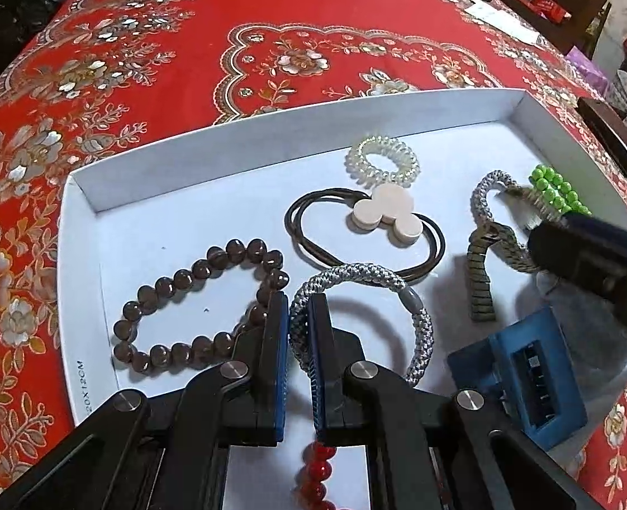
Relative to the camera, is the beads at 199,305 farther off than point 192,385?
Yes
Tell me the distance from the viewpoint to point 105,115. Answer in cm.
20.2cm from the camera.
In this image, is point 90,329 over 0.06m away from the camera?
Yes
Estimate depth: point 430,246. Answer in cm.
17.4cm from the camera.
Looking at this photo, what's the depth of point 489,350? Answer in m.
Looks like 0.133m.
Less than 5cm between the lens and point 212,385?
No
